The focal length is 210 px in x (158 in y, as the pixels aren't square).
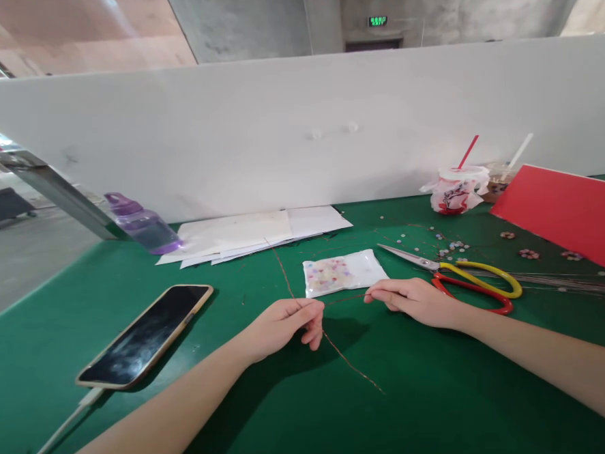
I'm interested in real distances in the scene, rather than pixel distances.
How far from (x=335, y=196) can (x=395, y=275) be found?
1.143 feet

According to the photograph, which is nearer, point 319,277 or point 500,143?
point 319,277

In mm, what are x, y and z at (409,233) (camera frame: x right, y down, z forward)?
(237, 19, 437)

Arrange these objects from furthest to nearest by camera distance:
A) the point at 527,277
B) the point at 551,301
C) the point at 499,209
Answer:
the point at 499,209 > the point at 527,277 > the point at 551,301

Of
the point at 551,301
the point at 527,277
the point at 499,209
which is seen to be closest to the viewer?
the point at 551,301

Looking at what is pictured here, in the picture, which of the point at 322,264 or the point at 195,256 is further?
the point at 195,256

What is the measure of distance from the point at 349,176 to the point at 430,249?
334 mm

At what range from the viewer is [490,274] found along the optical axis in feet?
0.961

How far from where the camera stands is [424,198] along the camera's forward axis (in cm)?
57.3

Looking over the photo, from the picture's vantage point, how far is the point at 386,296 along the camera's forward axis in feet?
0.843

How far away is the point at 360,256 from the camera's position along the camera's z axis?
0.395m

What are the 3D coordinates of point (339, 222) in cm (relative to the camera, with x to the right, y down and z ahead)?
(9.5, -1.6, 51.9)

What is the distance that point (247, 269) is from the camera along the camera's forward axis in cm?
43.0

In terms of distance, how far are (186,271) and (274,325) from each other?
0.954 ft

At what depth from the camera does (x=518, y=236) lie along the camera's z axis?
0.361 meters

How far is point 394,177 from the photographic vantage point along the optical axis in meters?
0.542

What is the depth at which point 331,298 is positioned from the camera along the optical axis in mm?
326

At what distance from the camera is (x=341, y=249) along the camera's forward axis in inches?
16.97

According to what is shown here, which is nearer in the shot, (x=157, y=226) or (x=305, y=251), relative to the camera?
(x=305, y=251)

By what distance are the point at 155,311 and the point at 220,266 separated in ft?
0.415

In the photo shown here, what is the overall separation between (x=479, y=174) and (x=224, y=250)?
1.928 ft

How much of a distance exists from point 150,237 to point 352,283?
0.455 metres

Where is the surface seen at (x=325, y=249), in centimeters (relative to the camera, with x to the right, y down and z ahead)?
(5.0, 6.1, 44.4)
